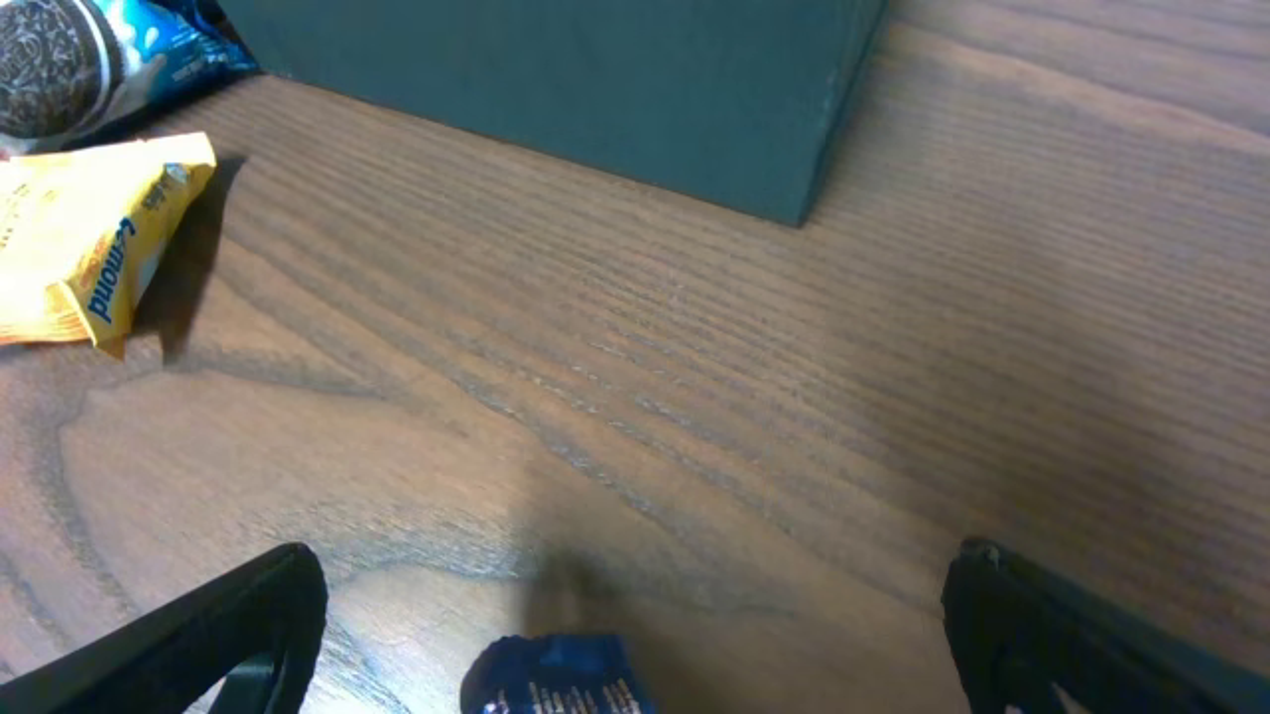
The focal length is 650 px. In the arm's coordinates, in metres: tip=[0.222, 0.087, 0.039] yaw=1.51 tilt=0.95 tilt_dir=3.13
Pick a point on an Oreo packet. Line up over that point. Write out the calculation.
Oreo packet: pixel (104, 58)
Going straight down, the gripper lands at: (644, 631)
Error right in the image: about -0.168 m
Error up in the image: about 0.162 m
Image right, in the arm's axes = (cos(yaw), sin(yaw)) = (cos(1.51), sin(1.51)) = (0.061, 0.998)
Image up, in the arm's axes = (-sin(yaw), cos(yaw)) = (-0.998, 0.061)
Move = error right * image right + error up * image up = -0.168 * (0.061, 0.998) + 0.162 * (-0.998, 0.061) = (-0.172, -0.158) m
New position = tip + move = (0.222, 0.087) + (-0.172, -0.158) = (0.050, -0.071) m
Distance to move = sqrt((-0.172)^2 + (-0.158)^2) = 0.234 m
Lined up to begin with (within 0.02 m)? 0.234 >= 0.02, so no
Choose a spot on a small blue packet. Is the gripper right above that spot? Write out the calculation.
Small blue packet: pixel (562, 673)
Going straight down, the gripper lands at: (644, 631)
Error right in the image: about -0.013 m
Error up in the image: about -0.009 m
Image right, in the arm's axes = (cos(yaw), sin(yaw)) = (cos(1.51), sin(1.51)) = (0.061, 0.998)
Image up, in the arm's axes = (-sin(yaw), cos(yaw)) = (-0.998, 0.061)
Move = error right * image right + error up * image up = -0.013 * (0.061, 0.998) + (-0.009) * (-0.998, 0.061) = (0.008, -0.014) m
New position = tip + move = (0.222, 0.087) + (0.008, -0.014) = (0.230, 0.073) m
Distance to move = sqrt(0.008^2 + (-0.014)^2) = 0.016 m
Lined up (within 0.02 m)? 0.016 < 0.02, so yes
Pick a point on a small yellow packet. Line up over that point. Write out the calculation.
Small yellow packet: pixel (94, 201)
Going straight down, the gripper lands at: (644, 631)
Error right in the image: about -0.150 m
Error up in the image: about 0.105 m
Image right, in the arm's axes = (cos(yaw), sin(yaw)) = (cos(1.51), sin(1.51)) = (0.061, 0.998)
Image up, in the arm's axes = (-sin(yaw), cos(yaw)) = (-0.998, 0.061)
Move = error right * image right + error up * image up = -0.150 * (0.061, 0.998) + 0.105 * (-0.998, 0.061) = (-0.114, -0.143) m
New position = tip + move = (0.222, 0.087) + (-0.114, -0.143) = (0.108, -0.056) m
Distance to move = sqrt((-0.114)^2 + (-0.143)^2) = 0.183 m
Lined up to begin with (within 0.02 m)? 0.183 >= 0.02, so no
